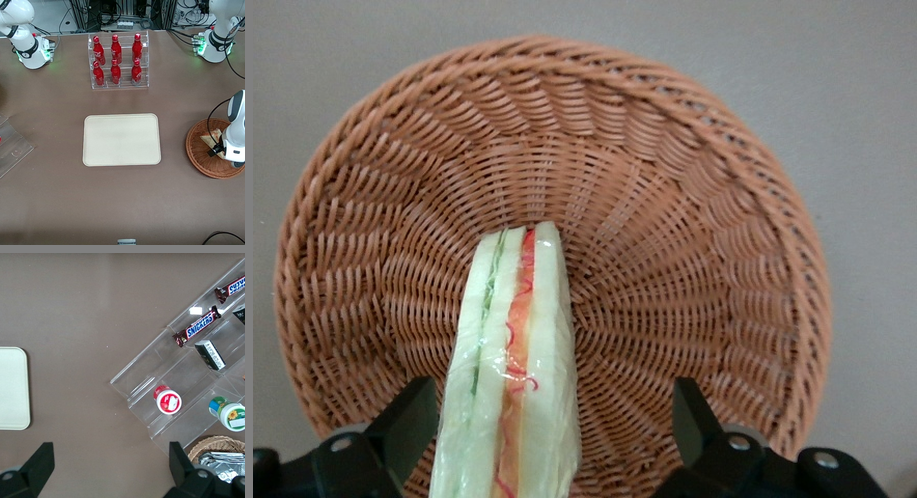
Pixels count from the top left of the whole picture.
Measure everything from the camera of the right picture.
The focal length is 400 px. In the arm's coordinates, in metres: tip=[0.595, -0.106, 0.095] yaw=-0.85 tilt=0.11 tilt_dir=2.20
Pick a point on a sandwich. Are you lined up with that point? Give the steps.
Sandwich: pixel (510, 374)
Going straight down, the gripper lands at: (566, 358)
Gap right in the picture ~ -0.023 m
Gap up in the picture ~ -0.002 m
Picture right, in the arm's axes = (cos(yaw), sin(yaw)) = (cos(-0.85), sin(-0.85)) = (0.660, -0.751)
Picture up, in the arm's axes = (-sin(yaw), cos(yaw)) = (0.751, 0.660)
Move = gap right * picture right + gap up * picture up = -0.023 * (0.660, -0.751) + (-0.002) * (0.751, 0.660) = (-0.017, 0.016) m
Target = tip + move = (0.595, -0.106) + (-0.017, 0.016) = (0.578, -0.090) m
Distance to move = sqrt((-0.017)**2 + 0.016**2) = 0.023 m
Lined up (within 0.02 m)? 0.023 >= 0.02, so no
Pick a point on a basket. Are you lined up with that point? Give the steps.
Basket: pixel (689, 259)
Going straight down, the gripper lands at: (566, 358)
Gap right in the picture ~ 0.062 m
Gap up in the picture ~ 0.037 m
Picture right, in the arm's axes = (cos(yaw), sin(yaw)) = (cos(-0.85), sin(-0.85)) = (0.660, -0.751)
Picture up, in the arm's axes = (-sin(yaw), cos(yaw)) = (0.751, 0.660)
Move = gap right * picture right + gap up * picture up = 0.062 * (0.660, -0.751) + 0.037 * (0.751, 0.660) = (0.069, -0.022) m
Target = tip + move = (0.595, -0.106) + (0.069, -0.022) = (0.664, -0.128) m
Distance to move = sqrt(0.069**2 + (-0.022)**2) = 0.072 m
Lined up (within 0.02 m)? 0.072 >= 0.02, so no
